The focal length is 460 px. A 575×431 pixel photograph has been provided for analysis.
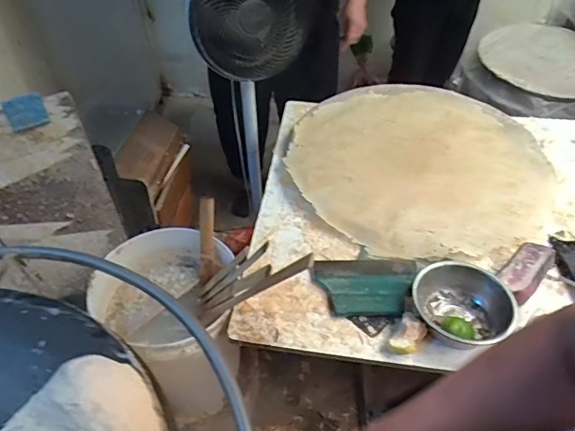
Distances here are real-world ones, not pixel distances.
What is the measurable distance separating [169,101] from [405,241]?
202.2 centimetres

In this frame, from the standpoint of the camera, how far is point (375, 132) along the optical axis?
119.2 cm

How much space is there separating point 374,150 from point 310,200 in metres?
0.243

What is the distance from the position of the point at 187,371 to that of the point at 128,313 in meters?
0.199

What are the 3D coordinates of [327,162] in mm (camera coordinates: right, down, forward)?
(97, -129, 1103)

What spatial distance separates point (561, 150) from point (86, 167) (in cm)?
113.0

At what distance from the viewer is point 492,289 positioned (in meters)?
0.826

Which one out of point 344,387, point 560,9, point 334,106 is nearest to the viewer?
point 334,106

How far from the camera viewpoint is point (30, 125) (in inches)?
33.24

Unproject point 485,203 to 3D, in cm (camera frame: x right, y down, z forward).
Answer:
(43.3, -2.6, 101.1)

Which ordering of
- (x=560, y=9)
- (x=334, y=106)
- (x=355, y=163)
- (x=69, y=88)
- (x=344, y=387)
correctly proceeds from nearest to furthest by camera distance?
1. (x=355, y=163)
2. (x=334, y=106)
3. (x=344, y=387)
4. (x=69, y=88)
5. (x=560, y=9)

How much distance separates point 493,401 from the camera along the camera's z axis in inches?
15.39

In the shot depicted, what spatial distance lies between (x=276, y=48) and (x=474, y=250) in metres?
0.647

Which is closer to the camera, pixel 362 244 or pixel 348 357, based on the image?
pixel 348 357

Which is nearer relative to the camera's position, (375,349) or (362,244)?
(375,349)

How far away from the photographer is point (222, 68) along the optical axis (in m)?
1.077

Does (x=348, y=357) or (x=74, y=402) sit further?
(x=348, y=357)

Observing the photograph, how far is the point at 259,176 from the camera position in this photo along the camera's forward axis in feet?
5.000

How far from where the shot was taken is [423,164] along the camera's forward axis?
1.108 m

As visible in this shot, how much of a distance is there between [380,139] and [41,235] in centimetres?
81.2

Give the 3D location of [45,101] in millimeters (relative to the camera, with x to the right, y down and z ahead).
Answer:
(-445, -211, 839)

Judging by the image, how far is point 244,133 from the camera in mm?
1413

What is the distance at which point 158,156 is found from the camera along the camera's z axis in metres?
1.455
